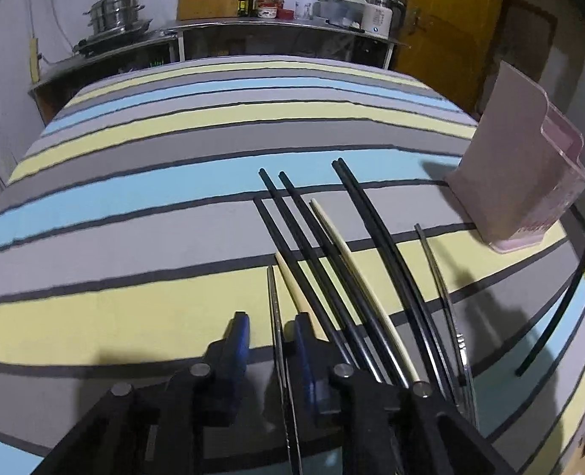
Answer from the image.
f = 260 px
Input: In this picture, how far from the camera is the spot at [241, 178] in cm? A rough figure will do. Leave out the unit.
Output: 19
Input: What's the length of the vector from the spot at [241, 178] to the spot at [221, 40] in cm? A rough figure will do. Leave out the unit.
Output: 138
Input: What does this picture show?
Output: A black gripper reaches over a table with a striped cloth, where dark, pale and metallic sticks that look like chopsticks are laid out near a greyish-pink box-like object.
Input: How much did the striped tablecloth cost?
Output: The photo can't tell me that.
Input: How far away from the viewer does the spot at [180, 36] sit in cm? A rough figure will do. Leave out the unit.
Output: 76
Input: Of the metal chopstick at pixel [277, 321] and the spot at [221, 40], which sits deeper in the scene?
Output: spot at [221, 40]
